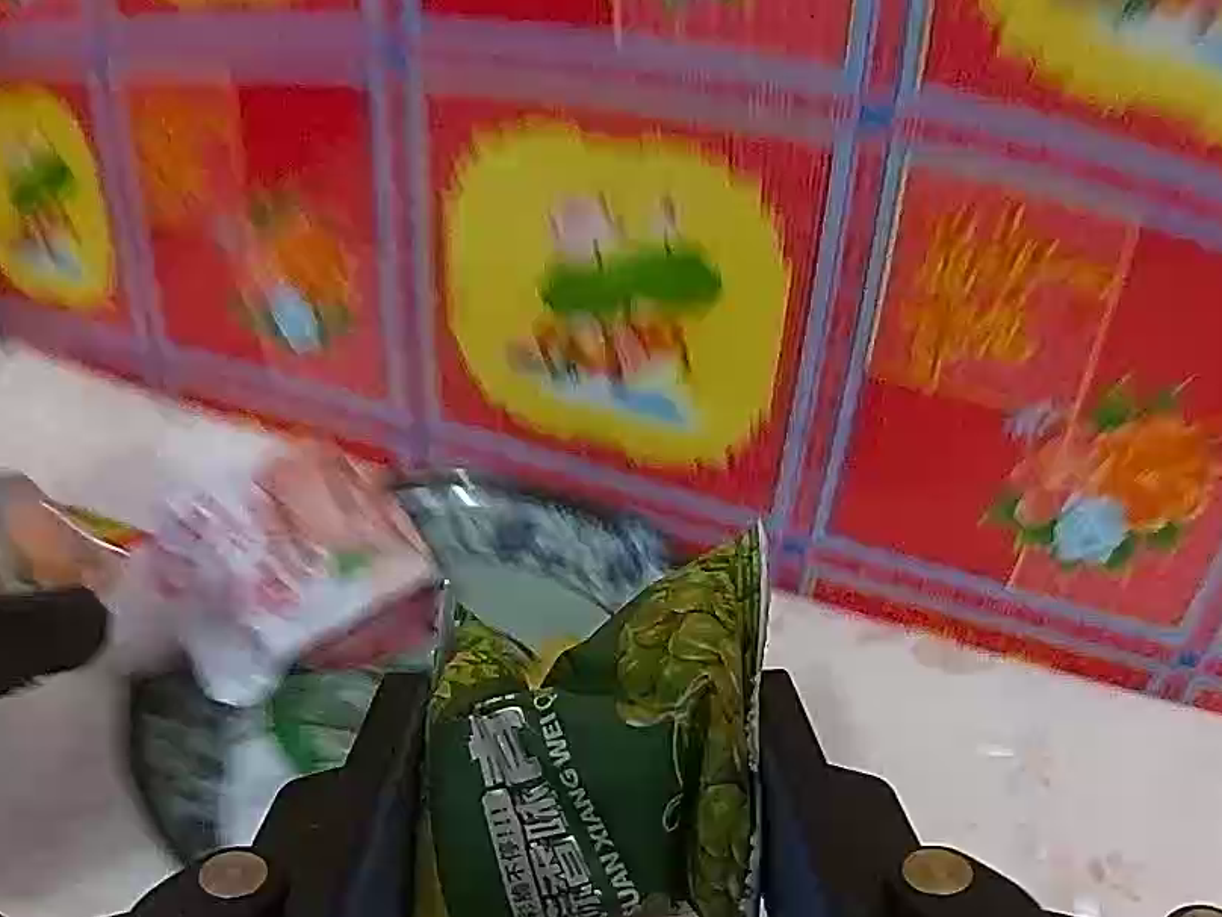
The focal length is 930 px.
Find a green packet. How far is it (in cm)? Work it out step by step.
Pixel: (586, 796)
Edge pixels: (424, 750), (757, 758)
Size in pixels = sqrt((757 - 424)^2 + (758 - 750)^2) = 333 px
Physical size: about 3.6 cm
Distance from the camera = focal length * physical size / size in pixels = 930 * 3.6 / 333 = 10.1 cm
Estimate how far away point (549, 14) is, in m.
0.244
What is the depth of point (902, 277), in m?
0.246
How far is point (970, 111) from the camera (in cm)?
21.2
